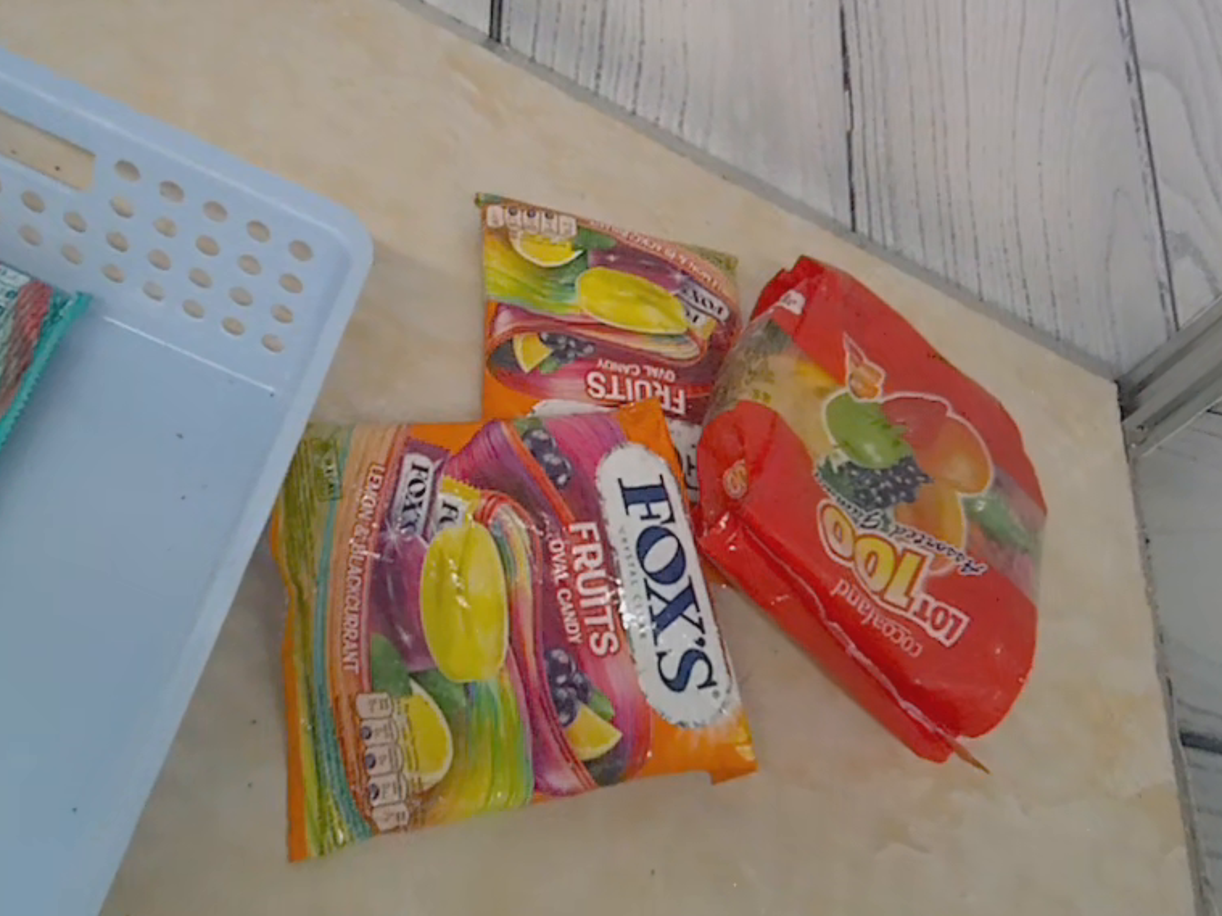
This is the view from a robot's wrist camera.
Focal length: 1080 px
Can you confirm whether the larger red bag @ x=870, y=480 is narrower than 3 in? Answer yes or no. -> no
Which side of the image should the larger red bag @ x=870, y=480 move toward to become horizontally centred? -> left
